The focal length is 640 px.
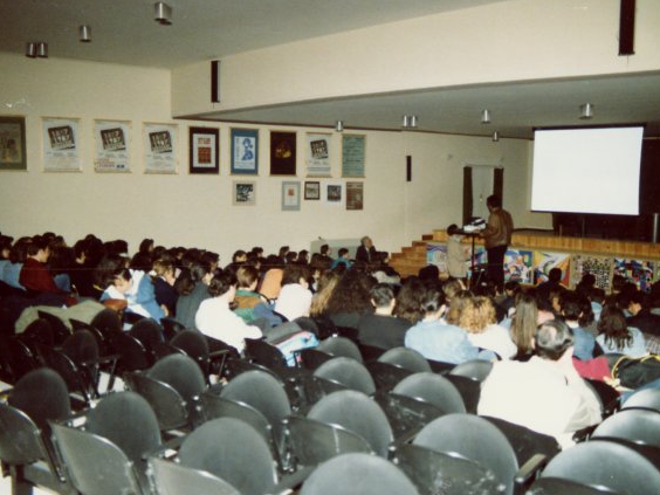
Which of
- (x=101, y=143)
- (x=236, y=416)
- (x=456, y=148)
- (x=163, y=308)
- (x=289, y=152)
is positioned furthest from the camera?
(x=456, y=148)

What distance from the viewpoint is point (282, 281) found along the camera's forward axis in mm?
6494

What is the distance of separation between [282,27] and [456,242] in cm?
605

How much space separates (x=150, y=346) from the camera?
4.78 m

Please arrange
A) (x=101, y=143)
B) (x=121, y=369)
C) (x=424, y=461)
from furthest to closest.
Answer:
1. (x=101, y=143)
2. (x=121, y=369)
3. (x=424, y=461)

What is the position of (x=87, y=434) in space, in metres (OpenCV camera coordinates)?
(-1.02, 0.79, 2.70)

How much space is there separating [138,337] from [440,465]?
3.05 meters

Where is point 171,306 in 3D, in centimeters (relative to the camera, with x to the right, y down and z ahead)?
(-171, 63, 692)

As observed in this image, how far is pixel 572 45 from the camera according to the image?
544cm

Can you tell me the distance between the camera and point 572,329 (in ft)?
14.9

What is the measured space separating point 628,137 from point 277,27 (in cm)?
703

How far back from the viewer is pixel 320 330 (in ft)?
18.3

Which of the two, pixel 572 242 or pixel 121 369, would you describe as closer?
pixel 121 369

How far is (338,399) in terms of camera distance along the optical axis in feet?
9.68

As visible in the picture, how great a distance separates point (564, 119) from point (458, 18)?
5.89 m

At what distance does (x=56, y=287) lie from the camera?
23.5ft

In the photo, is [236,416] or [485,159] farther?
[485,159]

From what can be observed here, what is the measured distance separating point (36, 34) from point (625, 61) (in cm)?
679

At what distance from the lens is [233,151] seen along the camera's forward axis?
1194 centimetres

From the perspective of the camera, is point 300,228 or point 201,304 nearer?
point 201,304

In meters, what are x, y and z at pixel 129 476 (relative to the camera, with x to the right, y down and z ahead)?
(-0.85, 0.97, 2.71)

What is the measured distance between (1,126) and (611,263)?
10.5 meters

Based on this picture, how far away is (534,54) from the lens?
570cm
